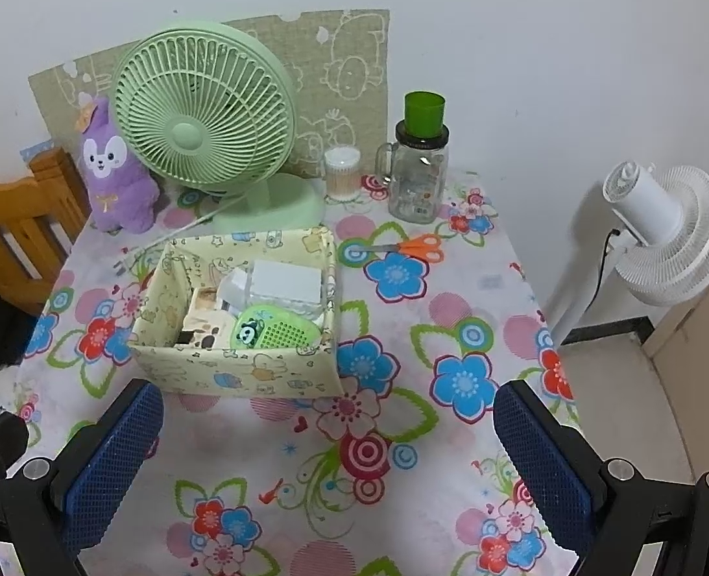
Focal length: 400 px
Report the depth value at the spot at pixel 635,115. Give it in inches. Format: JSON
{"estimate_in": 23.6}
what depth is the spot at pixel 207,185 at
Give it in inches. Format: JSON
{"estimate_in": 17.5}
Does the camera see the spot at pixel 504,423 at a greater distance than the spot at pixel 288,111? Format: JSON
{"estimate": false}
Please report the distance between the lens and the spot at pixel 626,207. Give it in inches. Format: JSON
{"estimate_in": 22.4}
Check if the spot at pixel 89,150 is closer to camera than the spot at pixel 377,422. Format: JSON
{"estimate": false}
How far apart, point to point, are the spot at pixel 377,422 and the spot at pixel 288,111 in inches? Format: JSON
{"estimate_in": 12.9}
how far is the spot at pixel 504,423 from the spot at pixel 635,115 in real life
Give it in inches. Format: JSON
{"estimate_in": 32.0}
